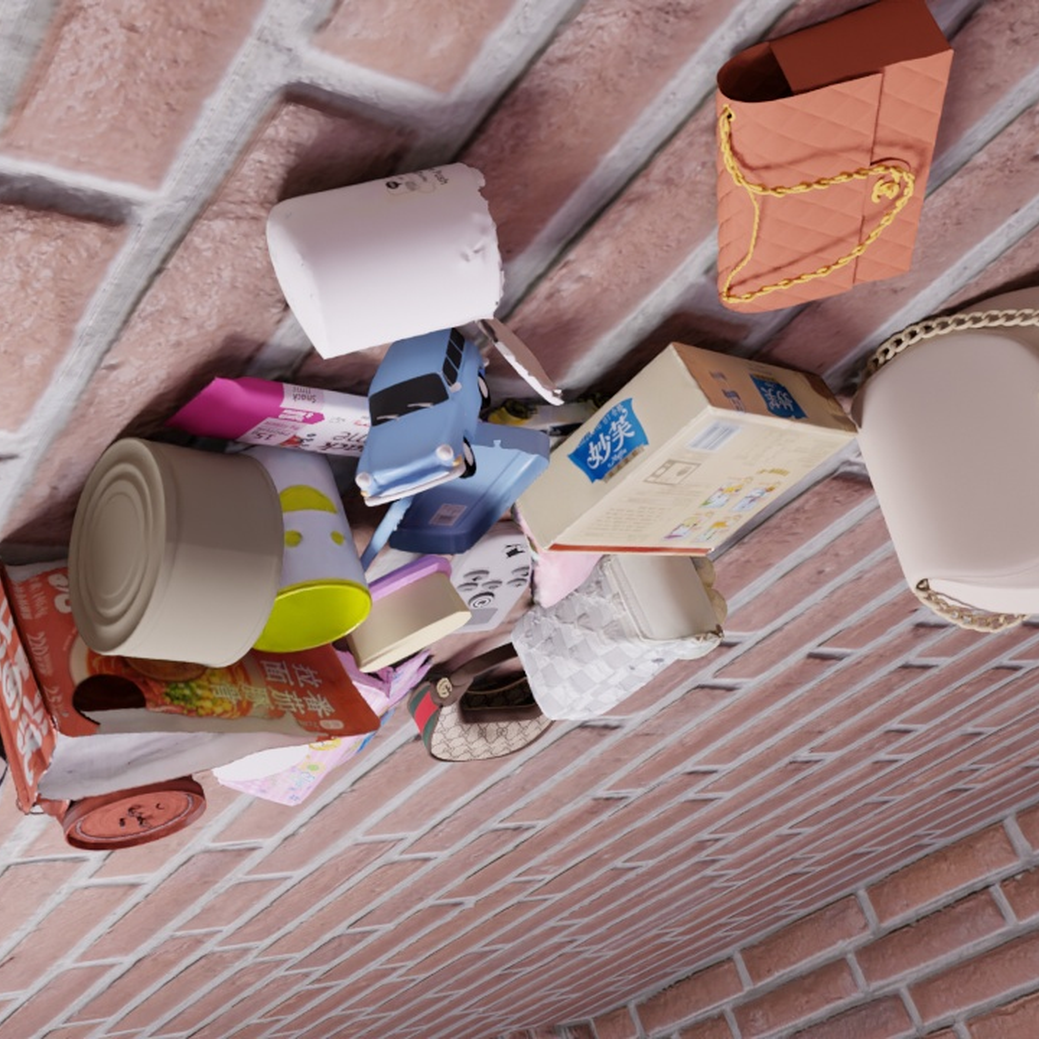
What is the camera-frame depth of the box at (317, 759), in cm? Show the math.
Edge pixels: (268, 800), (425, 651)
Physical size across the line of sight ≈ 18.9 cm
Size in the image = √((425 − 268)² + (800 − 651)²) = 216 px
Focal length ≈ 1320 px
Distance from the camera = focal length × physical size / size in the image = 1320 × 18.9 / 216 = 115.5 cm
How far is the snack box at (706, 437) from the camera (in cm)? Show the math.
Edge pixels: (540, 551), (776, 365)
Physical size across the line of sight ≈ 20.2 cm
Size in the image = √((776 − 540)² + (551 − 365)²) = 300 px
Distance from the camera = focal length × physical size / size in the image = 1320 × 20.2 / 300 = 88.9 cm
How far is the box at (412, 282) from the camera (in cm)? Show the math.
Edge pixels: (271, 210), (561, 403)
Physical size across the line of sight ≈ 17.5 cm
Size in the image = √((561 − 271)² + (403 − 210)²) = 348 px
Distance from the camera = focal length × physical size / size in the image = 1320 × 17.5 / 348 = 66.4 cm
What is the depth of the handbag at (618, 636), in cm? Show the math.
Edge pixels: (526, 680), (713, 571)
Physical size across the line of sight ≈ 17.7 cm
Size in the image = √((713 − 526)² + (680 − 571)²) = 216 px
Distance from the camera = focal length × physical size / size in the image = 1320 × 17.7 / 216 = 108.2 cm
